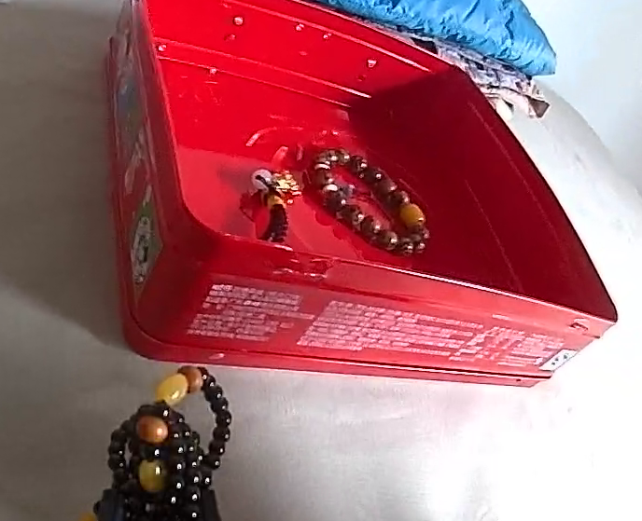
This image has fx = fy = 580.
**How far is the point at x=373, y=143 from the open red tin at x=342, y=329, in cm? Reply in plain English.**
Around 22.0 cm, point to point.

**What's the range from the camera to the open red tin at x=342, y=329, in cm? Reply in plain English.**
21.7 cm.

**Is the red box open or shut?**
Open

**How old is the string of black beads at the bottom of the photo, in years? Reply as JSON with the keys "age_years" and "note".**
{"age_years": null, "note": "The photo can't show how old the beads are."}

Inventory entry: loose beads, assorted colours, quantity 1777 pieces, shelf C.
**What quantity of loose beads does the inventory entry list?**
1777 pieces

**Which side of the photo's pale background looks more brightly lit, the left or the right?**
The right side

